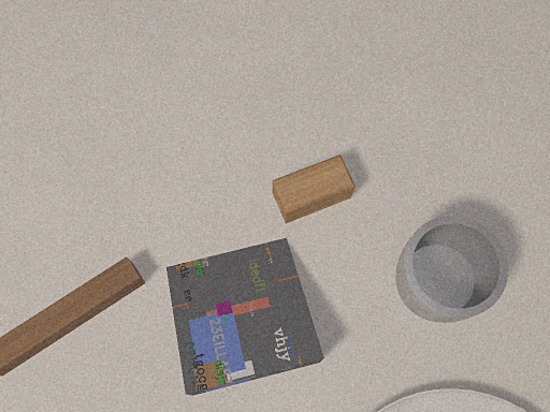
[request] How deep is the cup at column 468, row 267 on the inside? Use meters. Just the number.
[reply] 0.04
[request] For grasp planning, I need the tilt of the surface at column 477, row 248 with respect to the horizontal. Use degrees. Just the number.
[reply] 87
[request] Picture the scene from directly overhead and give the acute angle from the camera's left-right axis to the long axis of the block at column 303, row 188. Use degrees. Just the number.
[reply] 22
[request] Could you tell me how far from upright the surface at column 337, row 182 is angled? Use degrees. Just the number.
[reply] 89
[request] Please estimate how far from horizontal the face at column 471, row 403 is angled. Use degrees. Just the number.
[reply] 22
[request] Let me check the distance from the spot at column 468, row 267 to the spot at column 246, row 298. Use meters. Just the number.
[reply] 0.12
